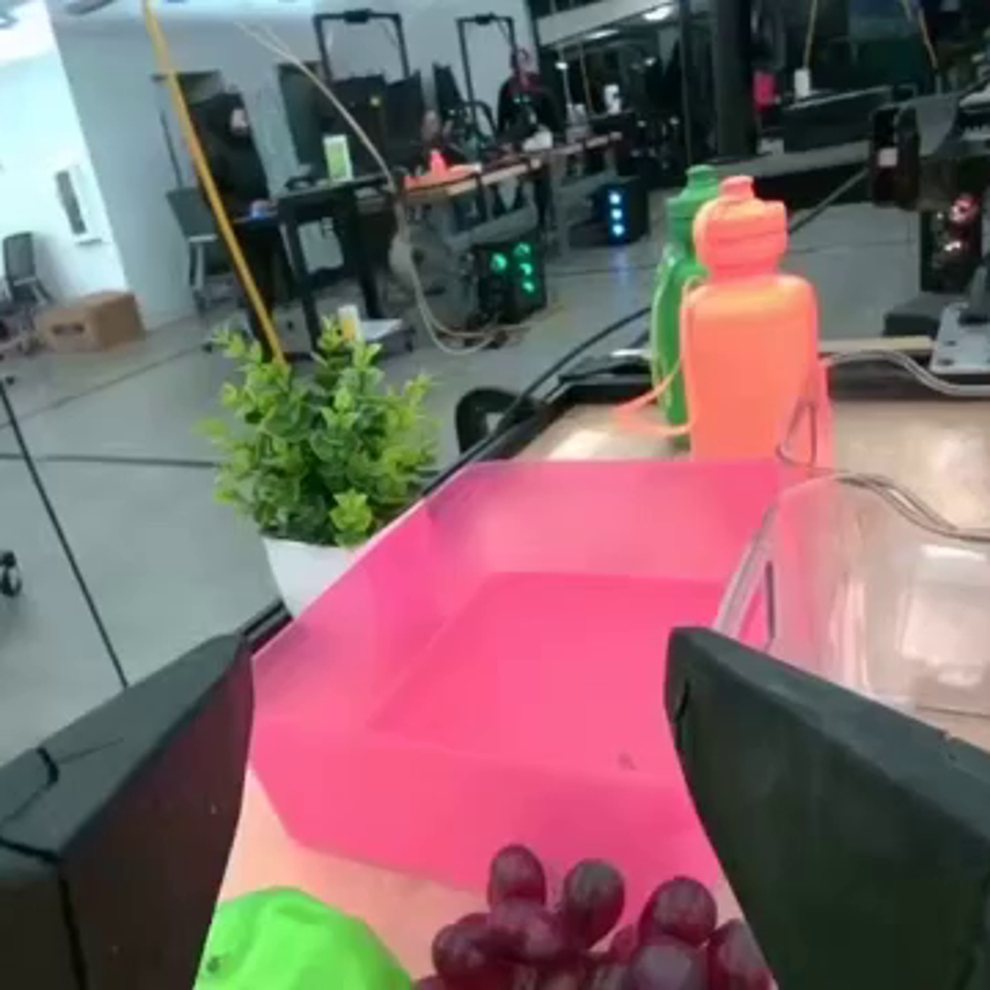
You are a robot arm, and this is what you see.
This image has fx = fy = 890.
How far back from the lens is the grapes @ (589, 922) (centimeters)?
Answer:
24.7 cm.
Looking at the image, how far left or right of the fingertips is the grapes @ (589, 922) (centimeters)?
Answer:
Right 5.0 cm.
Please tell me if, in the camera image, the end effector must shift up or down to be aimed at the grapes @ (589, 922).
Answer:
Down.
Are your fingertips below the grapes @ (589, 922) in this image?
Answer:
No.
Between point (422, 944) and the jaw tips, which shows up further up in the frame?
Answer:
The jaw tips.
